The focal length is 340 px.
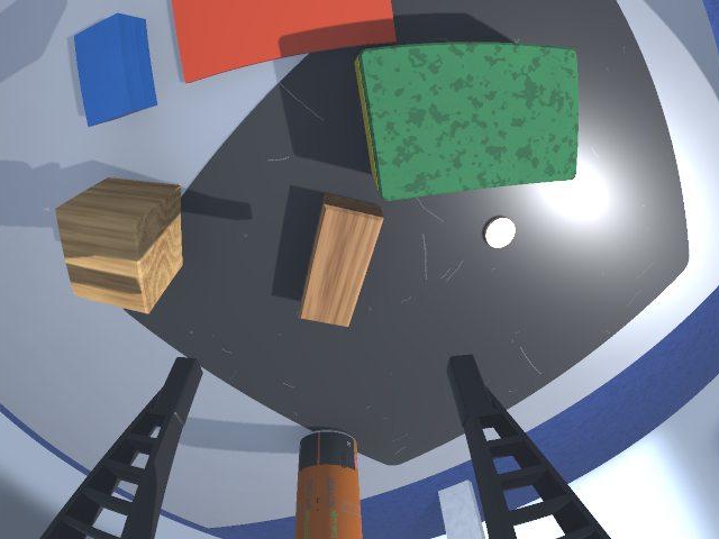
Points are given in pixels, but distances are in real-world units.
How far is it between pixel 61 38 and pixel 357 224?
0.208 meters

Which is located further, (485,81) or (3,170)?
(3,170)

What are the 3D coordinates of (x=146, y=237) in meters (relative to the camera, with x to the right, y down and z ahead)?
(-0.095, -0.014, 0.129)

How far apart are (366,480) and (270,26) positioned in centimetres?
42.2

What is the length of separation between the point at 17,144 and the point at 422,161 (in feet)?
0.835

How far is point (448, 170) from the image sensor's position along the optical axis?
4.88 inches

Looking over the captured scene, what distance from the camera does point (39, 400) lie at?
26.7 centimetres

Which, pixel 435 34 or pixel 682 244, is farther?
pixel 682 244

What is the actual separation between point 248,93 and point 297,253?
8.9cm

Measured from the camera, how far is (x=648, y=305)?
229mm

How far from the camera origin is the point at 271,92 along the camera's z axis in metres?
0.139

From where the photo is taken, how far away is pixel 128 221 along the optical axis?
0.115 meters

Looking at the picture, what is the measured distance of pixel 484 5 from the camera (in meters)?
0.119

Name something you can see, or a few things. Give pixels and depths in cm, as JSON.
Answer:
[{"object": "block", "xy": [339, 259], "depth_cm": 16.5}, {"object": "sponge", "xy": [467, 116], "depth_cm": 11.3}, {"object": "can", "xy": [328, 487], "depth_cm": 22.1}, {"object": "coin", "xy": [499, 231], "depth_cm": 18.1}]

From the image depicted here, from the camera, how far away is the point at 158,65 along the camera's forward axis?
4.91 inches

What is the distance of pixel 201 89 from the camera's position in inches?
5.30

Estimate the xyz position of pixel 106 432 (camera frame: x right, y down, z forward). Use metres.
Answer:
(-0.308, 0.199, 0.292)

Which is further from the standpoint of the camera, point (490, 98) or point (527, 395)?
point (527, 395)
